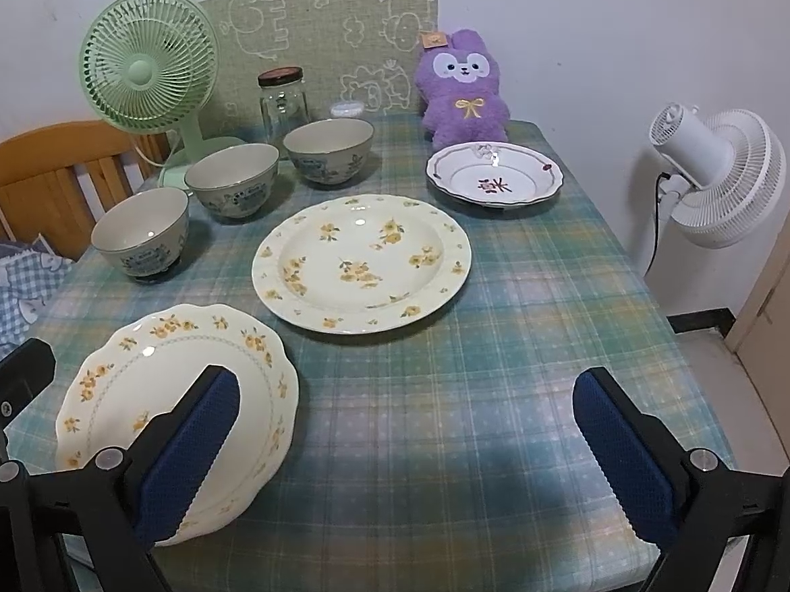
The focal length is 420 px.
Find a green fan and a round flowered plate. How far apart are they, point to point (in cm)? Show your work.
Green fan: pixel (147, 60), depth ≈ 42.4 cm
Round flowered plate: pixel (357, 263), depth ≈ 41.6 cm
Offset in the image plane ≈ 39.0 cm
Depth offset = 42.4 − 41.6 = 0.8 cm
Straight-line distance = √(offset in the image plane² + depth offset²) = √(39.0² + 0.8²) = 39.0 cm
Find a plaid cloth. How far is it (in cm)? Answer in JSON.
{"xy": [440, 480], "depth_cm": 24.3}
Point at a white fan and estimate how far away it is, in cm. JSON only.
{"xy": [728, 157], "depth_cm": 56.1}
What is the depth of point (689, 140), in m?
0.565
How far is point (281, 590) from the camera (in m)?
0.180
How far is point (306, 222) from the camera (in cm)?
43.4
